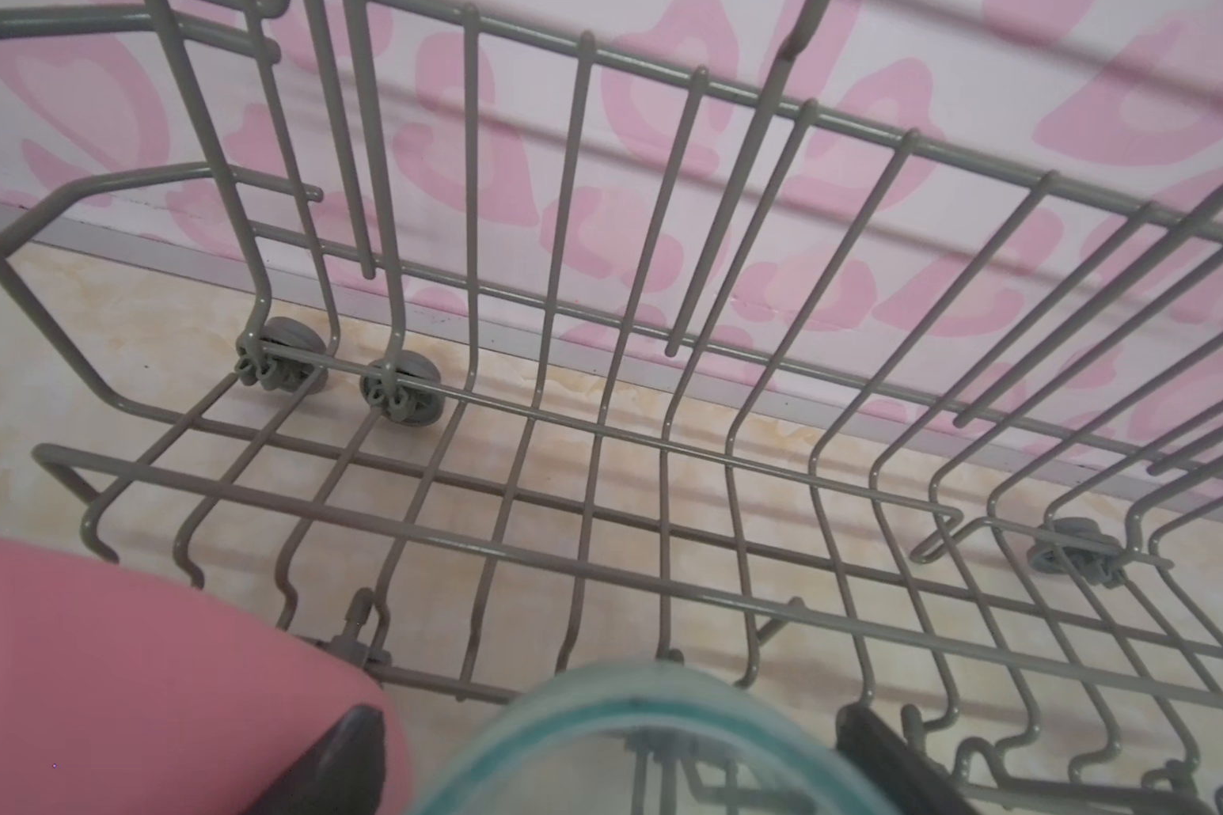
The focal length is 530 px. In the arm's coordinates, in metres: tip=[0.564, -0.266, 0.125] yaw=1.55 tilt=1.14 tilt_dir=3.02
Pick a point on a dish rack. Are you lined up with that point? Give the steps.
Dish rack: at (1069, 554)
Where the gripper would land, going straight down: (525, 803)
Gap right in the picture: about 0.251 m
Gap up in the picture: about 0.096 m
Picture right, in the arm's axes = (cos(yaw), sin(yaw)) = (cos(1.55), sin(1.55)) = (0.021, 1.000)
Picture up, in the arm's axes = (-sin(yaw), cos(yaw)) = (-1.000, 0.021)
Move = gap right * picture right + gap up * picture up = 0.251 * (0.021, 1.000) + 0.096 * (-1.000, 0.021) = (-0.091, 0.253) m
New position = tip + move = (0.564, -0.266) + (-0.091, 0.253) = (0.473, -0.013) m
Length of the move = sqrt((-0.091)^2 + 0.253^2) = 0.269 m
Lined up (within 0.02 m)? 0.269 >= 0.02, so no
